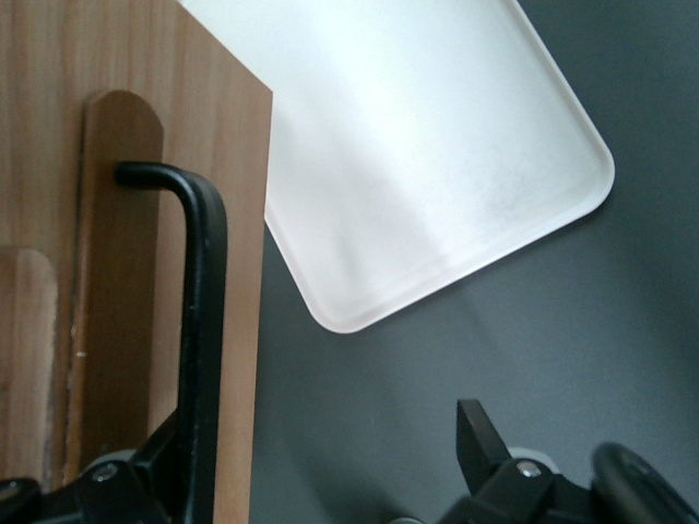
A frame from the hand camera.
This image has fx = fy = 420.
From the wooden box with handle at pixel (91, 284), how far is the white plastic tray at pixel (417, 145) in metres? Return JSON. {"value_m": 0.291}
